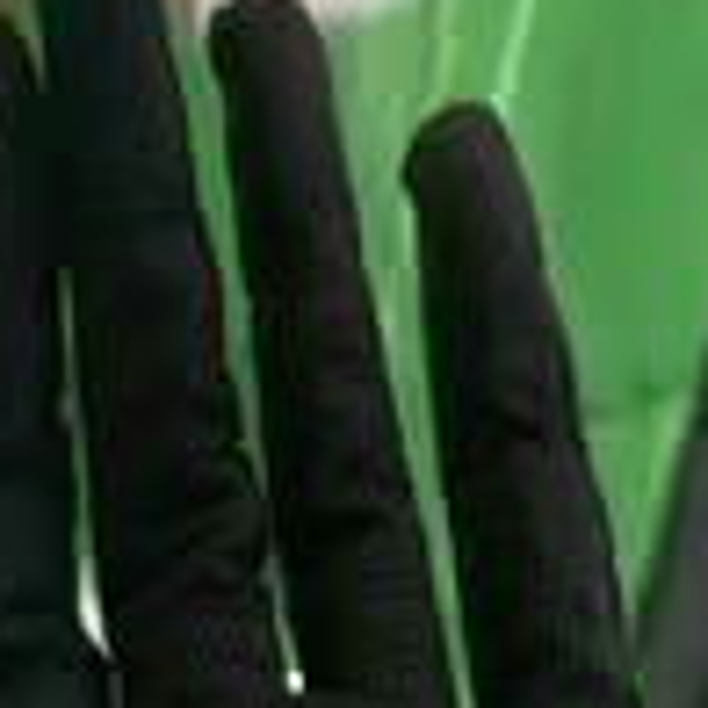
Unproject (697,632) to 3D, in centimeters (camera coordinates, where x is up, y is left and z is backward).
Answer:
(-46.9, -102.8, -251.7)

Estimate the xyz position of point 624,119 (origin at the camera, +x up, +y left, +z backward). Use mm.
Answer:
(233, -474, -1455)

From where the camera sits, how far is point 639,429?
5.033 feet

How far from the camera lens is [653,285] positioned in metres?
1.500

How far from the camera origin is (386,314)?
1.444 meters

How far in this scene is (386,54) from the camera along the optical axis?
1393 mm

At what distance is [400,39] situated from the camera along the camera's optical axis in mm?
1395

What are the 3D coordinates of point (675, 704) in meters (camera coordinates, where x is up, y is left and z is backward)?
(-0.596, -0.970, -2.534)

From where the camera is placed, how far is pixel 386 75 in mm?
1397

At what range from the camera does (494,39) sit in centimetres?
141.8

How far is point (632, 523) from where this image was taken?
5.103ft

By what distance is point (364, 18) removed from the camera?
1380 mm
